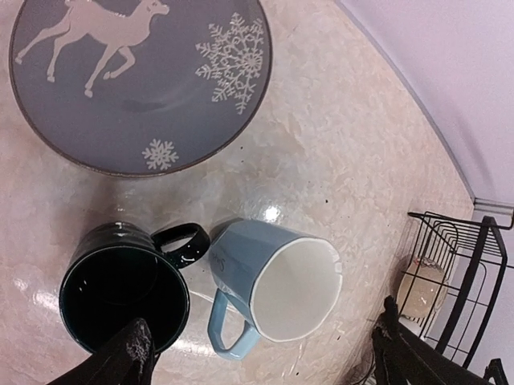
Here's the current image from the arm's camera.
Would you need to subtract from the dark green mug located at (x=120, y=280)'s x-coordinate to reach the centre's x?
Answer: no
To protect a centred gripper from the dark green mug located at (x=120, y=280), on which side should a bumper pad go, left or right?
Answer: left
Which way, right or left, should the beige bowl located at (x=420, y=301) be pushed, as seen from the camera, to bring it to the middle of the picture?
Answer: left
